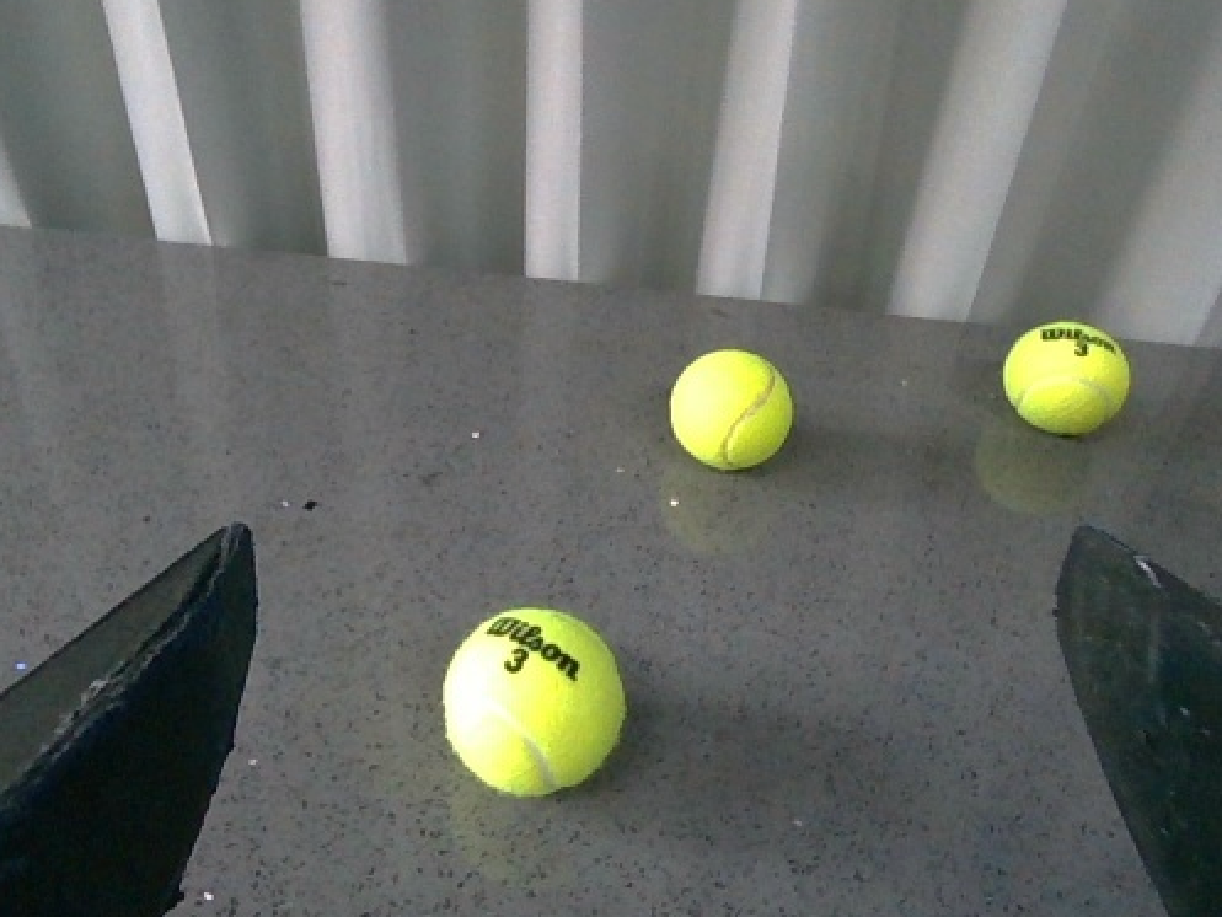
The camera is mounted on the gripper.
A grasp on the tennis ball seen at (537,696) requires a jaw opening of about 0.066 meters.
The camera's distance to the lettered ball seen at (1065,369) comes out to 0.577 meters.
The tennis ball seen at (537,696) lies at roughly 0.343 meters from the camera.
